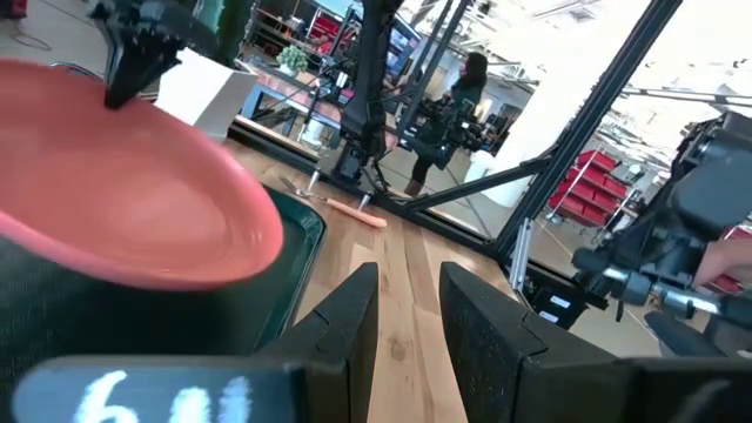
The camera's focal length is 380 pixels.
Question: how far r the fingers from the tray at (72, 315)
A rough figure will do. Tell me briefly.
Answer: Right now, the tray at (72, 315) is 27 centimetres from the gripper tips.

